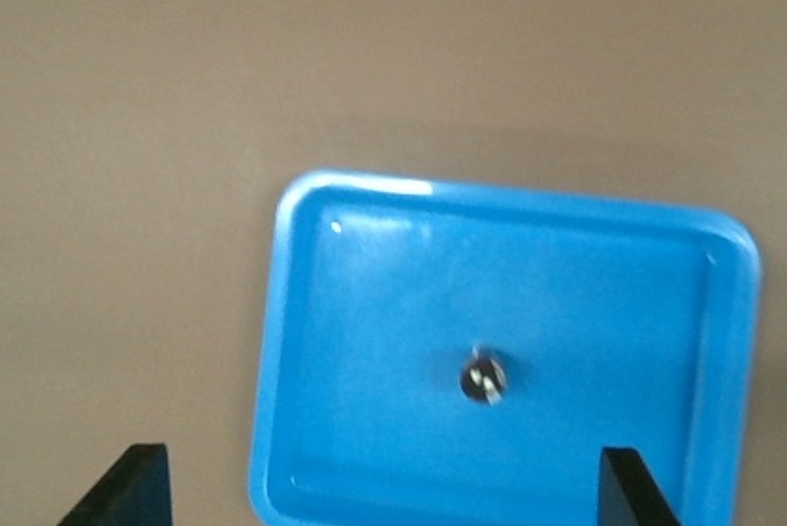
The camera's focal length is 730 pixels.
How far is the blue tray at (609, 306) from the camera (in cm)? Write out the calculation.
Real size ≈ 33.7 cm
Opposite edges: (261, 356), (744, 408)
Apparent size = √((744 - 261)² + (408 - 356)²) = 486 px
Depth = focal length · real size / apparent size = 730 · 33.7 / 486 = 50.6 cm
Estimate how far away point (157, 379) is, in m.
0.556
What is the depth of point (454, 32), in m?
0.537
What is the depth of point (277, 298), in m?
0.527
